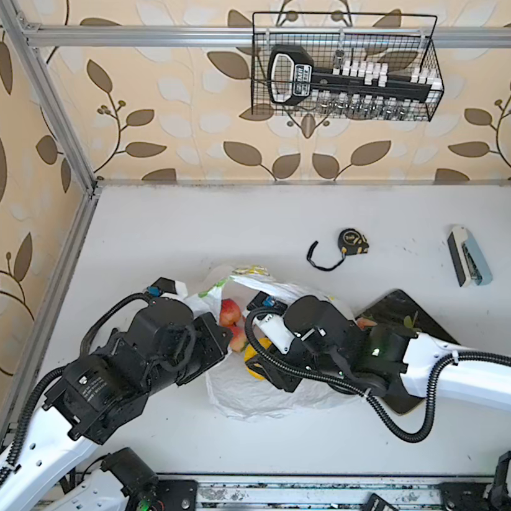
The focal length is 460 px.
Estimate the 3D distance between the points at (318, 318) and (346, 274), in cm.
51.4
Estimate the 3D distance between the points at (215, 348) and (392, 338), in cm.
23.4
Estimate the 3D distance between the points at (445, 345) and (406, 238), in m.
0.597
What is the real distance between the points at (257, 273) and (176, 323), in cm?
20.9
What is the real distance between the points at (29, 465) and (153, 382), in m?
0.144
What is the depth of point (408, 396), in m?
0.554
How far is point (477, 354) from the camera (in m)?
0.499
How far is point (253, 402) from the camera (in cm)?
79.8
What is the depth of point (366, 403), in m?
0.549
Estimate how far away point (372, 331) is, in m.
0.605
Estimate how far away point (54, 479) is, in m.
0.463
